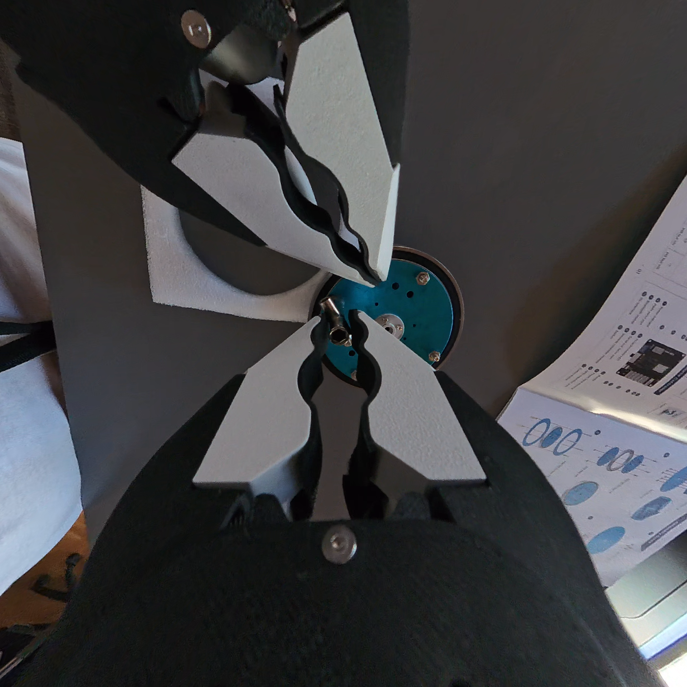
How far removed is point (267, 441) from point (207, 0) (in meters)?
0.098

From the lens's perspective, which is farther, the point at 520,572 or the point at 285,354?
the point at 285,354

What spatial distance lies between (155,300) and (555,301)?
26.0 centimetres

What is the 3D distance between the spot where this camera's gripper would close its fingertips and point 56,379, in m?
0.226

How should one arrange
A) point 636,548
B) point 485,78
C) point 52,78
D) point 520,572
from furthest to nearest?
point 636,548 > point 485,78 > point 52,78 > point 520,572

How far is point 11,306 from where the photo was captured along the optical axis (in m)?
0.190

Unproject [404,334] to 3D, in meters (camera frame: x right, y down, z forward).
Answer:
(0.037, -0.006, 0.175)

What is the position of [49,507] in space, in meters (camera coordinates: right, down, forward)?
(-0.222, 0.123, 0.217)

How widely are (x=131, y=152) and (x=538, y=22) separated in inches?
7.50

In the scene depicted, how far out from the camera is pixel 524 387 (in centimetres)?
22.7

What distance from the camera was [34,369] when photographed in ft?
0.665

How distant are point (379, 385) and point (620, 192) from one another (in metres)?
0.200

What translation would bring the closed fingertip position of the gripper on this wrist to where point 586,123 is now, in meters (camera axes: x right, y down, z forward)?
(0.132, -0.105, 0.002)

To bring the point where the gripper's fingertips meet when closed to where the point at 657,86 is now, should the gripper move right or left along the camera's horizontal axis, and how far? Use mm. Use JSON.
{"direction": "right", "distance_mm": 164}

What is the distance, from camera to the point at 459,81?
0.477 feet

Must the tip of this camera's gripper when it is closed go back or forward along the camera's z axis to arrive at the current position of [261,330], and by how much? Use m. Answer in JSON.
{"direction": "forward", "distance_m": 0.045}

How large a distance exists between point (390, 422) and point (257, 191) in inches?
3.44

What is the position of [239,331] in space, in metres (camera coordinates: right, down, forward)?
(-0.071, -0.008, 0.198)

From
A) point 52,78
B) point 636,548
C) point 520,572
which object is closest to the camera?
point 520,572

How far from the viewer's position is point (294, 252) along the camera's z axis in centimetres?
12.2

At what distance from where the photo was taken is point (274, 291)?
0.186 meters

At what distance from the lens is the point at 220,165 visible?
9.1 centimetres

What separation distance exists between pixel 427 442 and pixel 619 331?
20.6 centimetres

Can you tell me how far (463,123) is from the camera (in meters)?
0.153

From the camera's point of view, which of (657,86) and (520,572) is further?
(657,86)

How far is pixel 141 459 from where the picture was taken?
24.3 cm

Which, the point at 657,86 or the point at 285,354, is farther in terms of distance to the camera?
the point at 657,86
